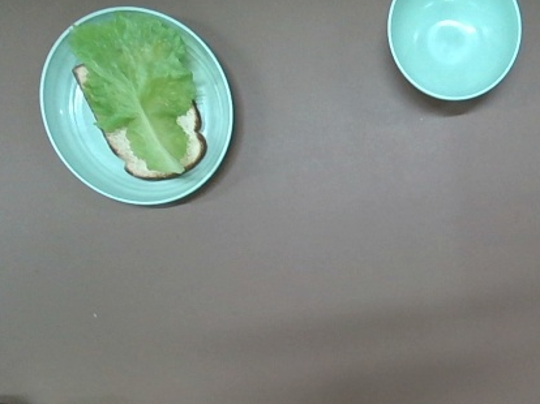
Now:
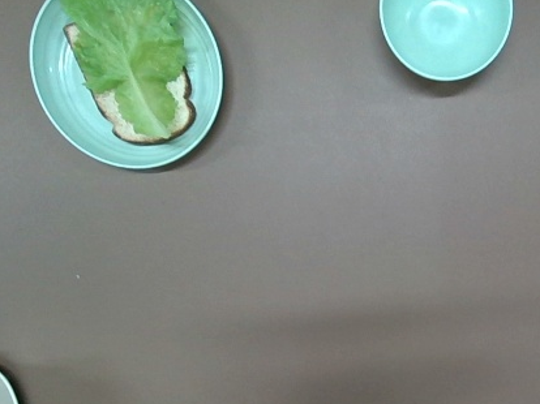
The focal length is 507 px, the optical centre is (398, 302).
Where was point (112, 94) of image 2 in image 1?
[123, 132]
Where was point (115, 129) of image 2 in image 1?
[127, 166]
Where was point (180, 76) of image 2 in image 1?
[190, 110]
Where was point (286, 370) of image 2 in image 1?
[308, 398]
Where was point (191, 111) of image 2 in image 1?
[202, 144]
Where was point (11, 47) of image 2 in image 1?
[21, 91]
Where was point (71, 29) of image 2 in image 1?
[80, 70]
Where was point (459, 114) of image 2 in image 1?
[471, 131]
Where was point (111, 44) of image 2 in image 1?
[120, 83]
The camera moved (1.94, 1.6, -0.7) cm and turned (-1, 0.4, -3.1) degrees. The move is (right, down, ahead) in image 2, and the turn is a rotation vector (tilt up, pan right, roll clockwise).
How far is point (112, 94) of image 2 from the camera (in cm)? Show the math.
In image 1: (123, 132)
Lens distortion: small
Corrected for the turn = (123, 132) rotated by (1, -0.4, 3.1) degrees = (127, 107)
Parallax in x = 127 - 112 = 15 px
Pixels from centre = 127 - 398 = -271 px
Depth = (focal length × move right - pixels from centre × move ahead) / parallax = (507 × 1.94 - (-271) × (-0.7)) / 15 = (983.58 - 189.7) / 15 = 793.88 / 15 = 52.9 cm
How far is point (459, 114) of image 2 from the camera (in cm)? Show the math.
In image 1: (471, 131)
Lens distortion: small
Corrected for the turn = (471, 131) rotated by (1, -0.4, 3.1) degrees = (477, 125)
Parallax in x = 477 - 459 = 18 px
Pixels from centre = 477 - 398 = 79 px
Depth = (focal length × move right - pixels from centre × move ahead) / parallax = (507 × 1.94 - 79 × (-0.7)) / 18 = (983.58 - (-55.3)) / 18 = 1038.88 / 18 = 57.7 cm
